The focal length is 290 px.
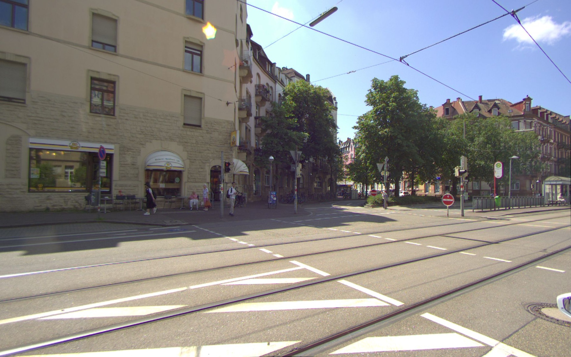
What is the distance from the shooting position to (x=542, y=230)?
34.8 feet

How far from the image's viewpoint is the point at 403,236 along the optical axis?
8.98 metres

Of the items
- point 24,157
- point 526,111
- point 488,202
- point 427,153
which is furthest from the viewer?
point 526,111

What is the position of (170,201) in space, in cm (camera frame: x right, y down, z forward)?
(-732, 126, 1828)

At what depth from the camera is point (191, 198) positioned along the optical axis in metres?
18.1

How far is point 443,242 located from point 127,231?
10048 mm

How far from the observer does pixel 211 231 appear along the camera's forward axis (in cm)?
994

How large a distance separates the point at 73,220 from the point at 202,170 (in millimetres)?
8391

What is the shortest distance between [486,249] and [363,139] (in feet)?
87.6

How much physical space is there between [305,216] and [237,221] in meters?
4.02

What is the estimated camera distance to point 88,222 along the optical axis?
39.3 feet

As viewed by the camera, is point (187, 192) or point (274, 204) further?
point (274, 204)

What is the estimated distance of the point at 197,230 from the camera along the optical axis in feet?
34.3

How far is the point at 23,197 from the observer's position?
1425 centimetres

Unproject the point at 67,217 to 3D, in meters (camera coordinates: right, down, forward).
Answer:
(-9.37, 1.50, 12.48)

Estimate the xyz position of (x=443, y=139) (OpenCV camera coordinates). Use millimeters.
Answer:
(17194, -4329, 32388)

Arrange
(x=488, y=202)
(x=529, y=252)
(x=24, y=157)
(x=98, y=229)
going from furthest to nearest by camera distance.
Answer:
(x=488, y=202), (x=24, y=157), (x=98, y=229), (x=529, y=252)

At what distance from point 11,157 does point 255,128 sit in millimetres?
21089

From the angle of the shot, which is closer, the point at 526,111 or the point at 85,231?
the point at 85,231

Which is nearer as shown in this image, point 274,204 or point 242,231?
point 242,231

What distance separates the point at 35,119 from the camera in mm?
14581

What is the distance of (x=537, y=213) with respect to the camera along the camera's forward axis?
18.6 m

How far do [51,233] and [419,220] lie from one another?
14.7 m
